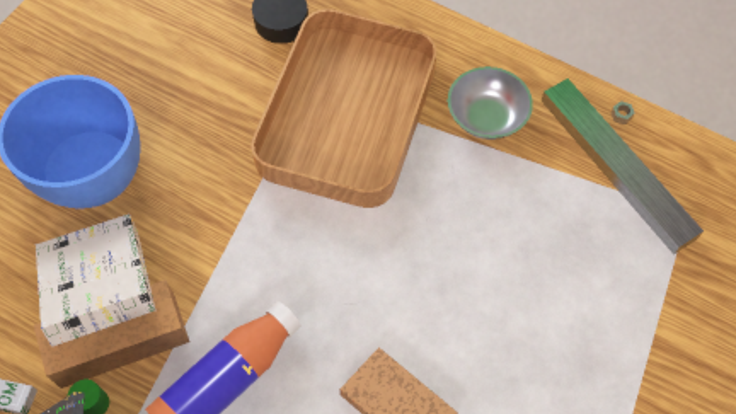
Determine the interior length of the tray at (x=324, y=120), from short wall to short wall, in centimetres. 19
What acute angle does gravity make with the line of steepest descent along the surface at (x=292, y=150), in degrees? 90
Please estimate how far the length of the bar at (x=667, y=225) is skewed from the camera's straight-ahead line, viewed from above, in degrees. 31
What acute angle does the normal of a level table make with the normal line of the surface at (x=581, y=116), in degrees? 1
